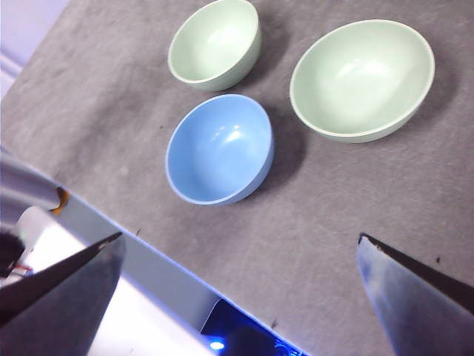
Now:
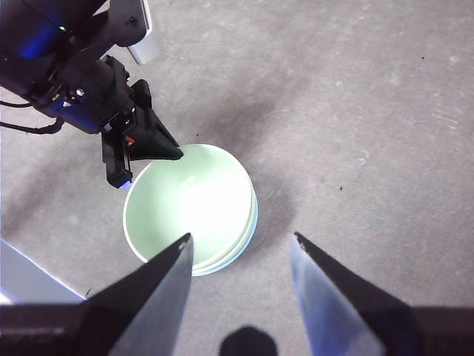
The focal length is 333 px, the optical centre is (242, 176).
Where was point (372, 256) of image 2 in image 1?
[408, 181]
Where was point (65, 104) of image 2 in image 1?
moved
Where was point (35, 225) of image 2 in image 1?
[96, 178]
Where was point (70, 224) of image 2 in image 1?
[122, 175]
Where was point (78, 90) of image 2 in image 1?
moved
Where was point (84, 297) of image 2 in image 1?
[136, 235]
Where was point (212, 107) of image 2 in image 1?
hidden
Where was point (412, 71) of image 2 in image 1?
out of view
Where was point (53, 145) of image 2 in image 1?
[105, 108]
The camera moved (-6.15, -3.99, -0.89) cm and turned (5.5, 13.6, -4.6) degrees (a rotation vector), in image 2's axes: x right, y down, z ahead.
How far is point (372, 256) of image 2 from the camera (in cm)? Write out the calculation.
Match in image 1: (408, 181)
Lens distortion: small
Corrected for the turn = (408, 181) rotated by (-5.5, -13.6, 4.6) degrees = (317, 221)
Disparity in x = 317 − 372 = -55 px
Pixels from centre = 317 − 242 = 75 px
Depth = (focal length × move right − pixels from centre × move ahead) ÷ disparity = (333 × (-6.15) − 75 × (-0.89)) ÷ (-55) = (-2047.95 − (-66.75)) ÷ (-55) = -1981.2 ÷ (-55) = 36.0 cm
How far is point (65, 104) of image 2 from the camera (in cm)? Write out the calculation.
Match in image 1: it moved, so can't triangulate
Depth ≈ 28.1 cm
